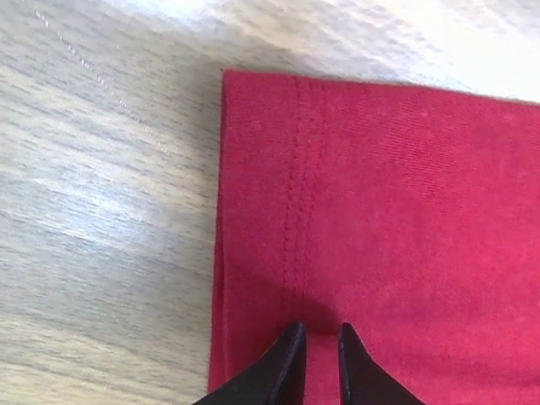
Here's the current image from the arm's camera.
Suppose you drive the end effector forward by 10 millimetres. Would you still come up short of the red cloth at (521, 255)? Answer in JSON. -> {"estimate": true}
